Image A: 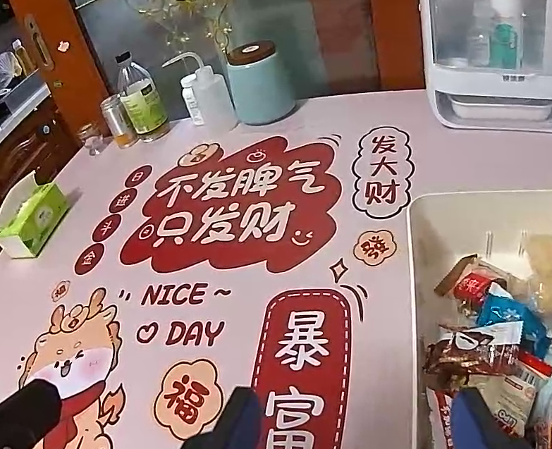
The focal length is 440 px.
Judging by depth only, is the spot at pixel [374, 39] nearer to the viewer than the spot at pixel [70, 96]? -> yes
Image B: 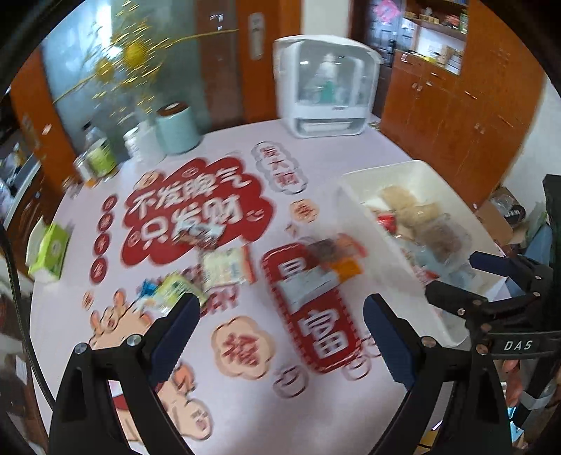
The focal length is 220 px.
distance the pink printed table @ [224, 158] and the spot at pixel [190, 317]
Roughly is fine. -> 19 inches
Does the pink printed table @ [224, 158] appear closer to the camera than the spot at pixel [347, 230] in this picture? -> no
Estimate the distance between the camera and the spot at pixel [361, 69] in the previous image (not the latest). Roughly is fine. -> 31 inches
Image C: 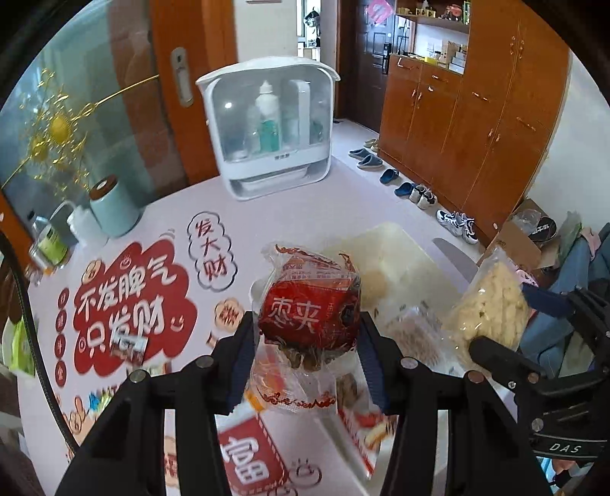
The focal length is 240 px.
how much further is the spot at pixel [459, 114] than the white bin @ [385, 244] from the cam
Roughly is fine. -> 29 inches
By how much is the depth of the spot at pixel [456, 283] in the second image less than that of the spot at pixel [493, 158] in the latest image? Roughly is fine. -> 30 inches
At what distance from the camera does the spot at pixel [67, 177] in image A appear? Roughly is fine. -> 35 inches
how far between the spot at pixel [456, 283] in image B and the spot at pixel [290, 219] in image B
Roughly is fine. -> 13 inches
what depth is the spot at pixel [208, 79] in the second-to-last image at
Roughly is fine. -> 19 inches
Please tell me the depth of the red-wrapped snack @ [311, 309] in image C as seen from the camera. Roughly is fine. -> 4 inches
